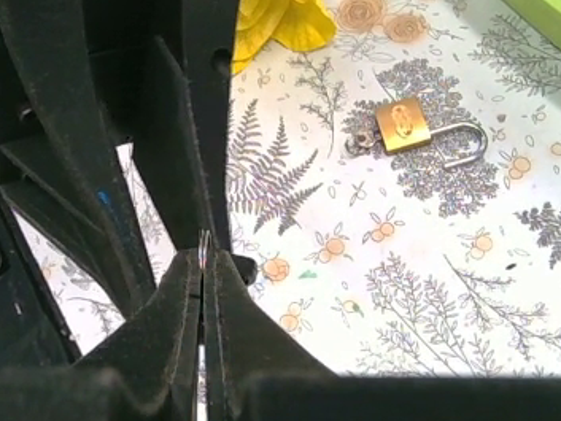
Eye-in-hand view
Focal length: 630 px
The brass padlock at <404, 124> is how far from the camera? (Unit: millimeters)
~447 millimeters
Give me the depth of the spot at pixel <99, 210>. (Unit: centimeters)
~17 centimeters
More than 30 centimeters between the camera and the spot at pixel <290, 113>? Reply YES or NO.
YES
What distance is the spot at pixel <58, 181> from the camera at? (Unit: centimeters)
~19 centimeters
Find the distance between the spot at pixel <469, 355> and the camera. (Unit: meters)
~0.39 meters
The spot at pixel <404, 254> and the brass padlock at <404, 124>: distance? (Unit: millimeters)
~93 millimeters
